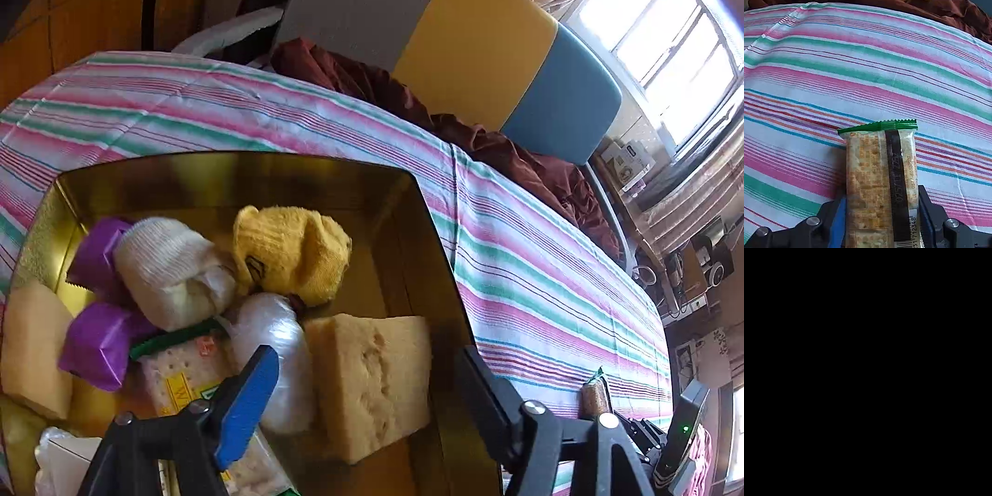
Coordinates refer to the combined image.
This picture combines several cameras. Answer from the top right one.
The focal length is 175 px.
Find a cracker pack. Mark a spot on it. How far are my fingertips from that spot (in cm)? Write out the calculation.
Where the fingertips would meet: pixel (882, 191), depth: about 12.9 cm
Cracker pack: pixel (881, 194), depth: about 10.0 cm
Forward = object depth - fingertip depth = 10.0 - 12.9 = -2.9 cm
Right of the fingertips: about -0.1 cm
Down from the fingertips: about -0.6 cm
Distance = sqrt(forward^2 + right^2 + down^2) = sqrt((-2.9)^2 + (-0.1)^2 + (-0.6)^2) = 3.0 cm
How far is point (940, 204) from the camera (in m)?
0.124
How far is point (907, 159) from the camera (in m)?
0.110
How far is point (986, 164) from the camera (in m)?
0.147
